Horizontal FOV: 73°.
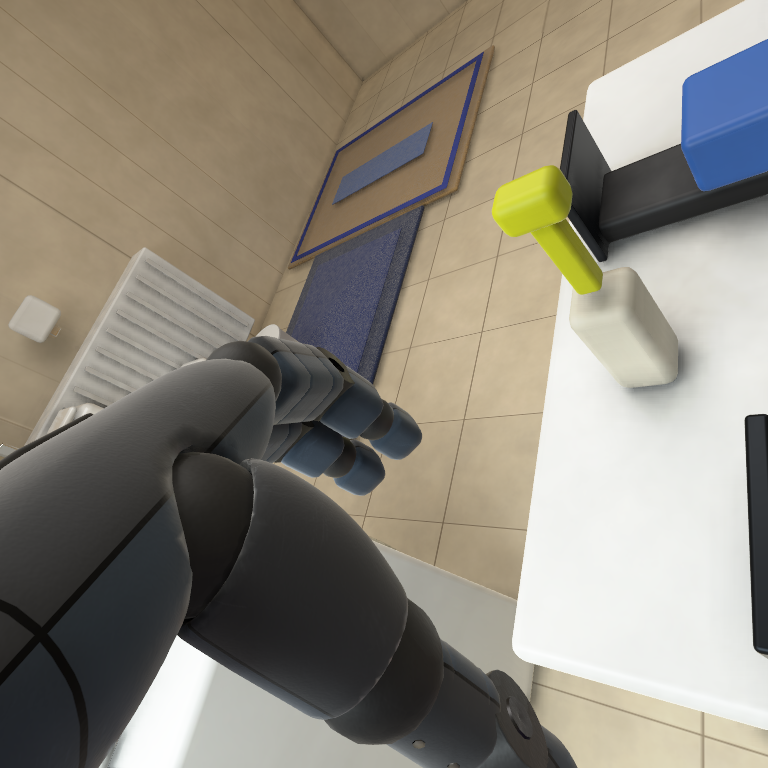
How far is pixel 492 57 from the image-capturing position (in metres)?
2.842

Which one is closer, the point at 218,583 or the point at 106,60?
the point at 218,583

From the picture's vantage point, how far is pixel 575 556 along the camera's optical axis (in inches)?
16.06

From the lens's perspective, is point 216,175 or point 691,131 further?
point 216,175

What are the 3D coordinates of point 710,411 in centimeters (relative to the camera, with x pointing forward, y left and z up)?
(39.1, -24.8, -2.1)

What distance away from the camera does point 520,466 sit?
4.887 ft

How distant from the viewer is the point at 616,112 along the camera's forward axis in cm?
62.4

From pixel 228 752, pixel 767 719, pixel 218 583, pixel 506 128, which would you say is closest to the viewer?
pixel 218 583

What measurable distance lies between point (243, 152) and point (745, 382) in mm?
3498

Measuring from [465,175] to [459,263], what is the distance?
22.72 inches

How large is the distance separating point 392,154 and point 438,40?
1.159m

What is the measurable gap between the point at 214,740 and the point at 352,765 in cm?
26.2

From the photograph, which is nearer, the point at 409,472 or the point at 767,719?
the point at 767,719

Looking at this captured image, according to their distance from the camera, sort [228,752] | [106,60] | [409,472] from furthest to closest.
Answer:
[106,60] → [409,472] → [228,752]

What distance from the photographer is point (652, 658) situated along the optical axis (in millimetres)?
343

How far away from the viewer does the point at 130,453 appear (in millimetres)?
65

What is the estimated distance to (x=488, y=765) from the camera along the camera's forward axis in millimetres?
89

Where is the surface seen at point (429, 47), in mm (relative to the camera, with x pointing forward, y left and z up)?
(3567, -316, 2335)

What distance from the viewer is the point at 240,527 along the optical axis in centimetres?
6.9

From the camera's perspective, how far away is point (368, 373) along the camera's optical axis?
2.174 metres

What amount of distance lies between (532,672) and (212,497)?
1.345m

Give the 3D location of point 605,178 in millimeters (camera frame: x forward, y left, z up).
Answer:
(540, -233, 216)

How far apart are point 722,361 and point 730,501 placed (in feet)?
0.369
